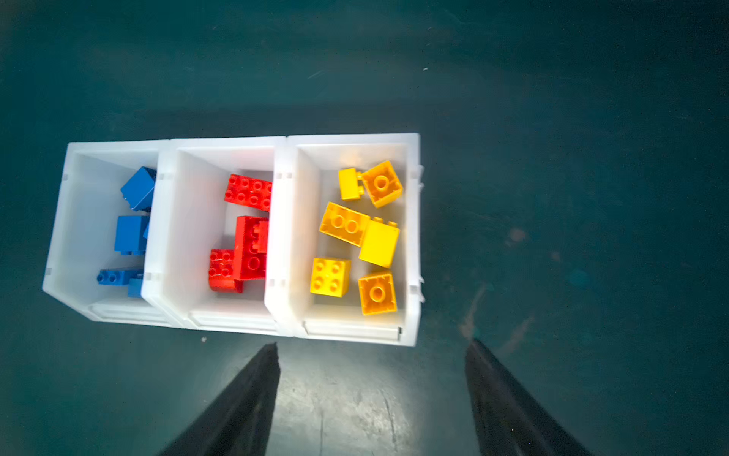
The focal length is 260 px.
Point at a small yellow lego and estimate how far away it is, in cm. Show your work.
Position in the image: (378, 300)
Endpoints: (360, 295), (394, 291)
Size in the image = sqrt((394 - 360)^2 + (295 - 291)^2) = 34 px
Physical size: about 3.4 cm
Depth = focal length * physical size / size in the image = 260 * 3.4 / 34 = 26.0 cm
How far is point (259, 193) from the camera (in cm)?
29.5
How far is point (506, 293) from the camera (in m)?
0.269
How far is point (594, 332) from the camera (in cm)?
25.5
